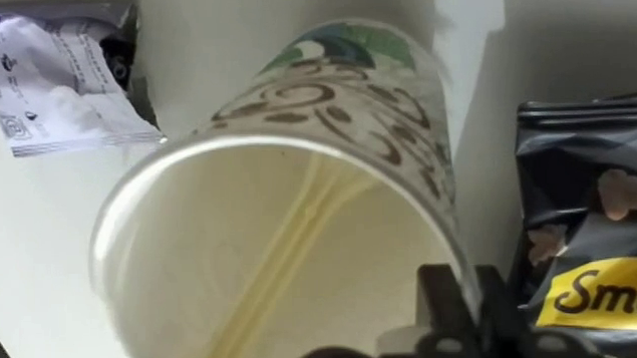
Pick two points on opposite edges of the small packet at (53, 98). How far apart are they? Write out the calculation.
True span ≈ 5.6 cm
Opposite edges: (43, 3), (60, 151)
Apparent span = √((60 - 43)² + (151 - 3)²) = 149 px
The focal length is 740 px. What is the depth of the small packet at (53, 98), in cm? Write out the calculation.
Depth = focal length × true span / apparent span = 740 × 5.6 / 149 = 27.8 cm
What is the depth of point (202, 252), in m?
0.187
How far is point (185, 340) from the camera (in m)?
0.182
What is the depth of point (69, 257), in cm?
32.1
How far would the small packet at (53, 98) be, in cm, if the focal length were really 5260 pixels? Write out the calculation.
Depth = focal length × true span / apparent span = 5260 × 5.6 / 149 = 197.7 cm
